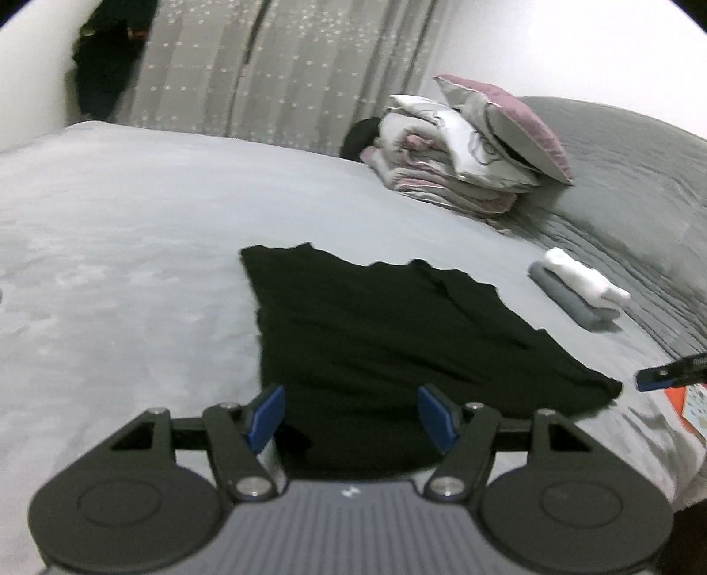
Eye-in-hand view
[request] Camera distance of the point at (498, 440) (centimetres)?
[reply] Roughly 9cm.
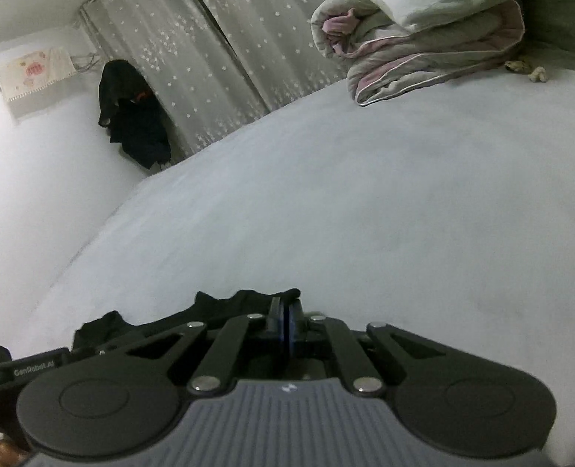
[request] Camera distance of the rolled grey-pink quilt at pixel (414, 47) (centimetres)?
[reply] Roughly 41cm.
